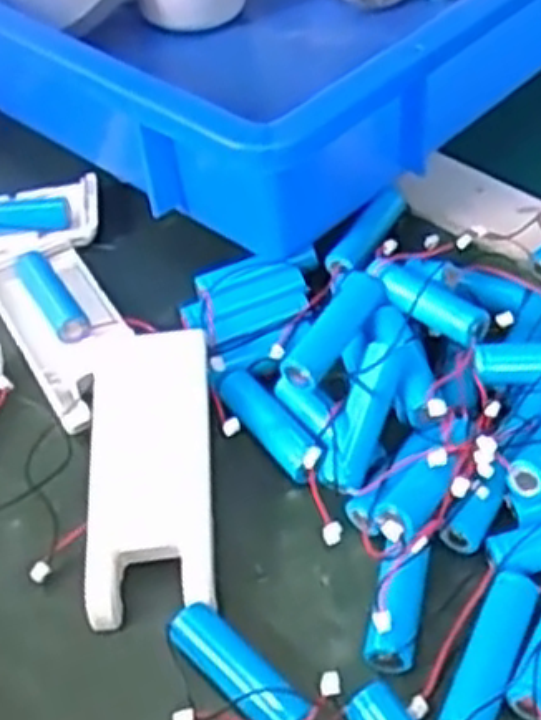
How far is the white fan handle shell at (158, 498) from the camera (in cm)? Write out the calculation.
Endpoints: (109, 339), (119, 629)
Real size ≈ 9.8 cm
Size in the image = √((119 − 109)² + (629 − 339)²) = 290 px
Focal length ≈ 1050 px
Depth = focal length × real size ÷ size in the image = 1050 × 9.8 ÷ 290 = 35.5 cm
